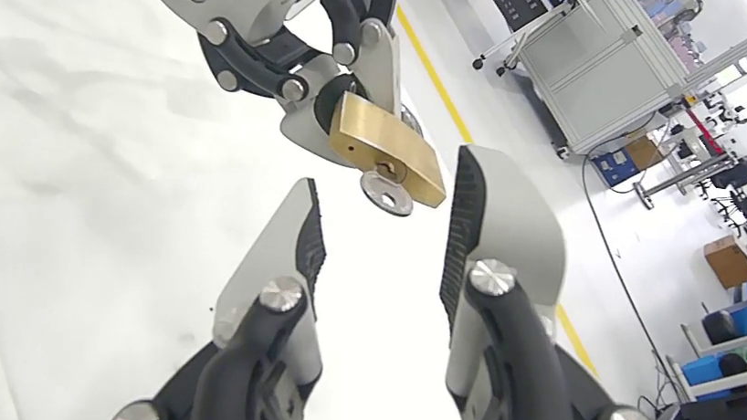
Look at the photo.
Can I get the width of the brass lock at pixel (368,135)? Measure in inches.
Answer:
About 0.8 in.
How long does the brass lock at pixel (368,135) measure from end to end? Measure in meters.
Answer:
About 0.047 m.
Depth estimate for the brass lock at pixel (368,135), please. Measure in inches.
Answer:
About 6.0 in.
